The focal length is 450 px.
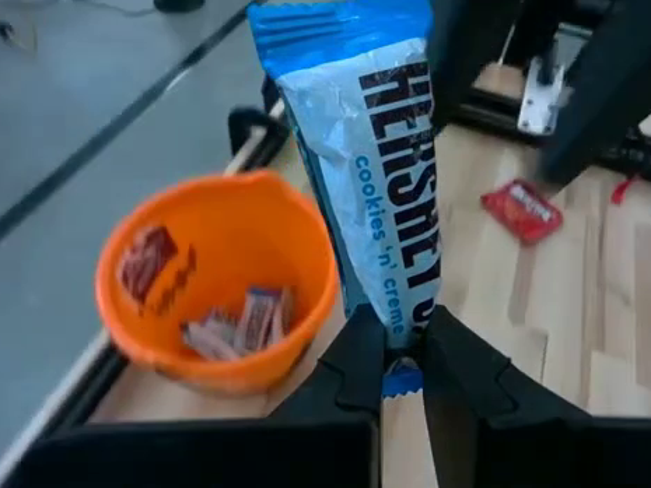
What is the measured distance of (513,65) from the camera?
0.749 meters

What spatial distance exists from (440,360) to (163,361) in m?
0.229

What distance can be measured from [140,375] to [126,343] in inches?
5.68

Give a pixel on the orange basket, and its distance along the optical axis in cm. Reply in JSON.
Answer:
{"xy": [219, 284], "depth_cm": 43.4}

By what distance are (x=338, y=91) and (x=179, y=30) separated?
8.514 ft

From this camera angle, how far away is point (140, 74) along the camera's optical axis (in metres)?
2.106

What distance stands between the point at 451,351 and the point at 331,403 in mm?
28

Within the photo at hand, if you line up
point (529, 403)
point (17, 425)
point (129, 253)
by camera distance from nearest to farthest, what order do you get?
point (529, 403) < point (129, 253) < point (17, 425)

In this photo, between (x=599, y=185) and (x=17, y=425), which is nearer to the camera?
(x=599, y=185)

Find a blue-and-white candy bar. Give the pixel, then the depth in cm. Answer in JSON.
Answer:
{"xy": [371, 146], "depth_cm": 8.2}

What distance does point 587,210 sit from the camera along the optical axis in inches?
21.20

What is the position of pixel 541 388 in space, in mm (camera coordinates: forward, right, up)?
(65, 32, -22)

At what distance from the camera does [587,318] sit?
0.450 m

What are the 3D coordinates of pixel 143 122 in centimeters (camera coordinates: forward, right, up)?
(190.8, -73.7, 49.6)

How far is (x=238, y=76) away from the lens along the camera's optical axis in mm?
2124

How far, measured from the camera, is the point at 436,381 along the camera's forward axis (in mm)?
87

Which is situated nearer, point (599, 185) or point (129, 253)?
point (129, 253)

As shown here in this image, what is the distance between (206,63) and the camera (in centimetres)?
217.6

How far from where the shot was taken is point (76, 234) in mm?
1560
